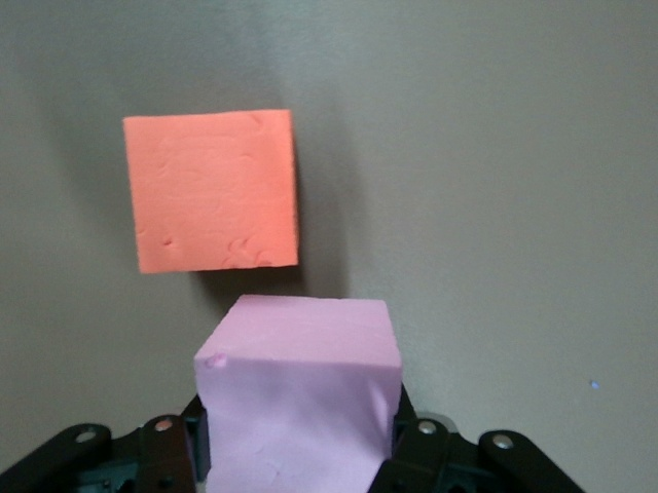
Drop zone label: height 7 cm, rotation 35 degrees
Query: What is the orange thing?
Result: A foam-like block.
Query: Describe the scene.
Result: A black gripper holds a light pink block at the bottom of the view. An orange block sits just beyond it on a plain grey surface, with shadows around it.
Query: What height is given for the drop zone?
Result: 7 cm
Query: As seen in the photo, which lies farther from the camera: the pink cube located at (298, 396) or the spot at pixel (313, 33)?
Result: The spot at pixel (313, 33)
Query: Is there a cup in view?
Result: No, there isn't.
